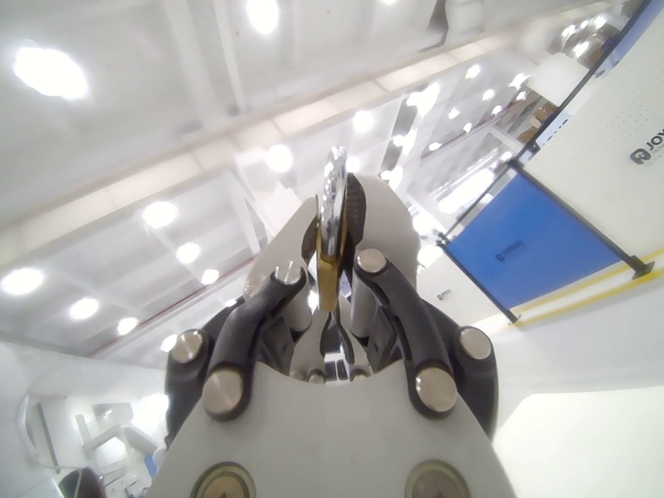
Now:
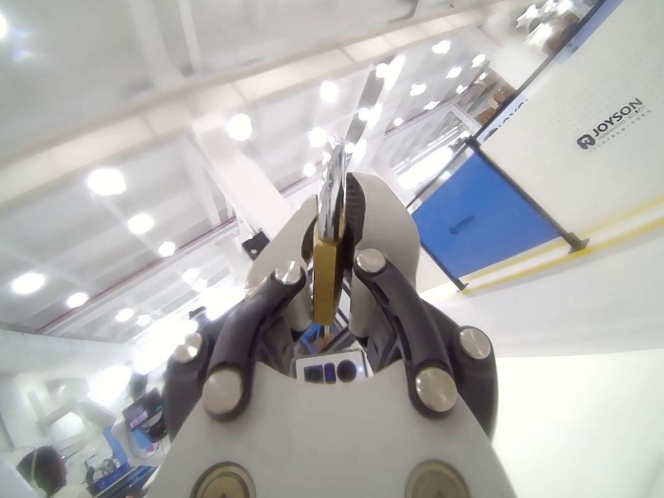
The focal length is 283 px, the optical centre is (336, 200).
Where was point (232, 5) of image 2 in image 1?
[271, 49]
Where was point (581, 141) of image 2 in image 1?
[634, 156]
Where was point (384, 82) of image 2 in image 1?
[417, 109]
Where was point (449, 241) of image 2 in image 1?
[496, 269]
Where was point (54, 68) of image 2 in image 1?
[116, 113]
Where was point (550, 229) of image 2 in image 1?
[609, 252]
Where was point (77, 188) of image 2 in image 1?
[132, 220]
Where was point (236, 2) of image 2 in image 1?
[273, 45]
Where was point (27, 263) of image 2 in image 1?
[84, 289]
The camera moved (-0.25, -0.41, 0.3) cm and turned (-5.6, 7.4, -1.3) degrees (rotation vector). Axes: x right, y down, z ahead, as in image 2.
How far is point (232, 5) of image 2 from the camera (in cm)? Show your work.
In image 1: (271, 49)
Lens distortion: too large to triangulate
Depth ≈ 270.5 cm
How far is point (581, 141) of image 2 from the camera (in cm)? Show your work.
In image 1: (634, 156)
Lens distortion: too large to triangulate
Depth ≈ 170.9 cm
